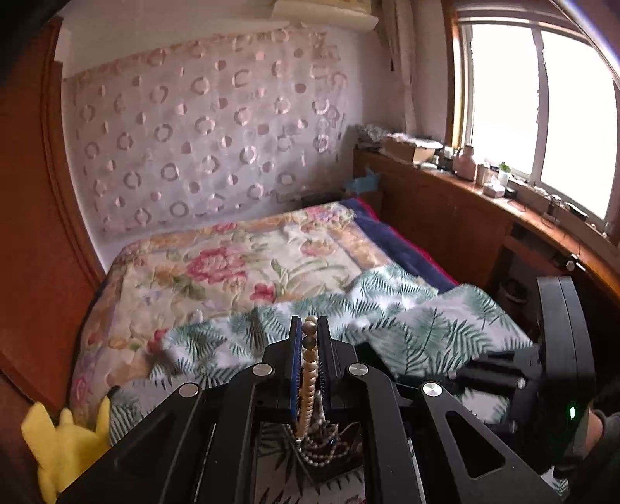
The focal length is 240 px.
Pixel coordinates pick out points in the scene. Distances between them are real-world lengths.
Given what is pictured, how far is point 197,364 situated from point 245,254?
0.582m

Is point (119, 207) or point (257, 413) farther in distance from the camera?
point (119, 207)

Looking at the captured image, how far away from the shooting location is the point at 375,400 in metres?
0.060

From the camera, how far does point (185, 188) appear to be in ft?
5.321

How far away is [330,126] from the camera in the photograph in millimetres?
1786

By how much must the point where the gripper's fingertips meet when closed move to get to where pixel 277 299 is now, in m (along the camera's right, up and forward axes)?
(-0.108, -0.084, 0.662)

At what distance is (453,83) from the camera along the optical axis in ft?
3.835

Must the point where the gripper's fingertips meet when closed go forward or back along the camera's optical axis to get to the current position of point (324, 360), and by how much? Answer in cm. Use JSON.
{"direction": "back", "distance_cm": 4.5}

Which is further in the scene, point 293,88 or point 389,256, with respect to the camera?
point 293,88

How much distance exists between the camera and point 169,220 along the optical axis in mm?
1693

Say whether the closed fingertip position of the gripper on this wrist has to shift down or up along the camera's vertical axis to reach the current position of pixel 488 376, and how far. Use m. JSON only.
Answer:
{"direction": "down", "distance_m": 0.052}

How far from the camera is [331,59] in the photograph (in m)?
1.442

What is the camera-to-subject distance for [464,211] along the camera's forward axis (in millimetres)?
1171

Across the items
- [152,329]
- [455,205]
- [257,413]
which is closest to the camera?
[257,413]

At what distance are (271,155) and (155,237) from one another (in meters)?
1.119

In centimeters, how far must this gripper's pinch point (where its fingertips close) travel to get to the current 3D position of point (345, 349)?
4.0

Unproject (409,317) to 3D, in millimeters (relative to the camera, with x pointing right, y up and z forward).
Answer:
(162, -88, 358)

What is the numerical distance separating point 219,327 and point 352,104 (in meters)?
2.032

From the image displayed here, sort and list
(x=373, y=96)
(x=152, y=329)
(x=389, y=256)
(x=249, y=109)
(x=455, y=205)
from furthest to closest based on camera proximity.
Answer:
(x=373, y=96) > (x=249, y=109) > (x=455, y=205) > (x=389, y=256) > (x=152, y=329)

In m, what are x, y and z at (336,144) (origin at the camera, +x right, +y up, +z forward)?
(0.238, 1.044, 1.906)

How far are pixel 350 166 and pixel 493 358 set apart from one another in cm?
217.9

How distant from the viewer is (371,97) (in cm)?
175.7

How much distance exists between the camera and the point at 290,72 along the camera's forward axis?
141.4 centimetres

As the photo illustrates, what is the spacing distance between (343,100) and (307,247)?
1.504 metres

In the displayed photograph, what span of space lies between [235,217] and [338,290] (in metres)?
1.420

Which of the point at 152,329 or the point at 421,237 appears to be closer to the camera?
the point at 152,329

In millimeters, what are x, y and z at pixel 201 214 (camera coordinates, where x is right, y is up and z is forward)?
(-885, 407, 1794)
